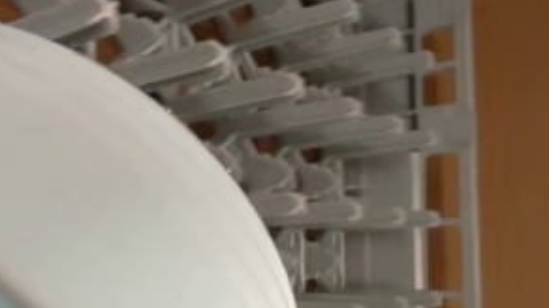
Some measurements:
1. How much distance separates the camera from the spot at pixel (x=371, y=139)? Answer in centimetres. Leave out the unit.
42.9
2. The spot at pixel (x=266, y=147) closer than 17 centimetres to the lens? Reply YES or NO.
NO.
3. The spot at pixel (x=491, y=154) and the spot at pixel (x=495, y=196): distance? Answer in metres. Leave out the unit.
0.042
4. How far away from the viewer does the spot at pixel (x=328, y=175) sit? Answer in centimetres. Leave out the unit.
40.7
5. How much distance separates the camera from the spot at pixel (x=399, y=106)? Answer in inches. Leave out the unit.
18.4
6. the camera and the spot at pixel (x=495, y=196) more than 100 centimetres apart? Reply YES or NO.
NO.
